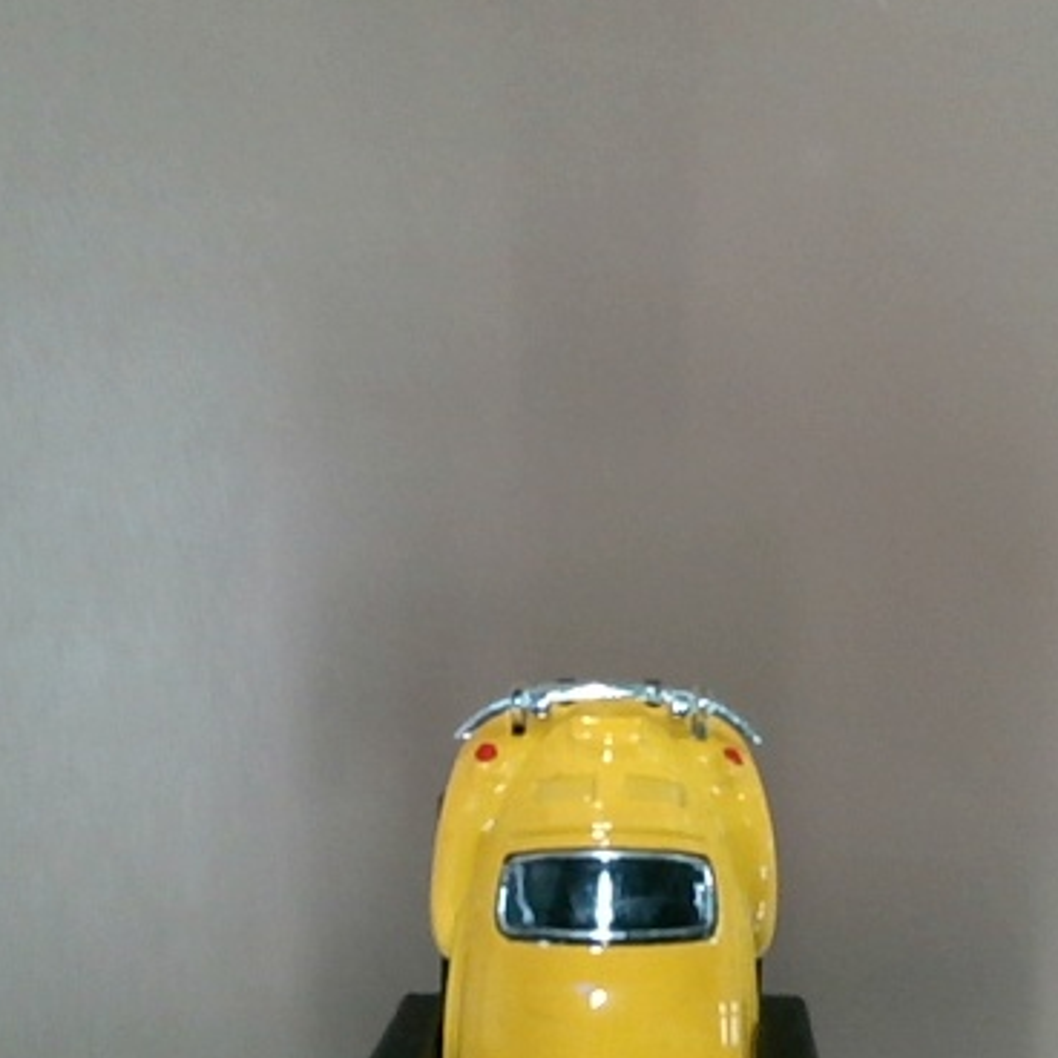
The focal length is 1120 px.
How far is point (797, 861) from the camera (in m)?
0.34
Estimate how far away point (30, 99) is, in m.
0.26
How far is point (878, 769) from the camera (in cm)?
34.3
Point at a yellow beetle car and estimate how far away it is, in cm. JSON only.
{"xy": [608, 846], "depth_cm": 13.9}
